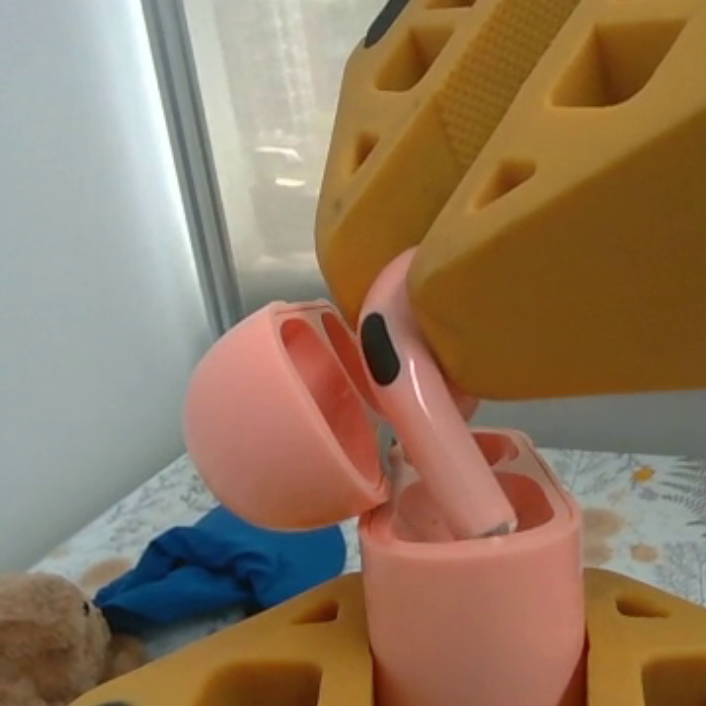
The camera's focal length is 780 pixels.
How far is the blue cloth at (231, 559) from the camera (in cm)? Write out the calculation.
Actual size ≈ 17.3 cm
Opposite edges: (108, 584), (342, 538)
Size in pixels = √((342 − 108)² + (584 − 538)²) = 238 px
Depth = focal length × actual size ÷ size in pixels = 780 × 17.3 ÷ 238 = 56.7 cm
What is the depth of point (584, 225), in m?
0.065
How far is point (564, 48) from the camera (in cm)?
7.5
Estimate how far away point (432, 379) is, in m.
0.074
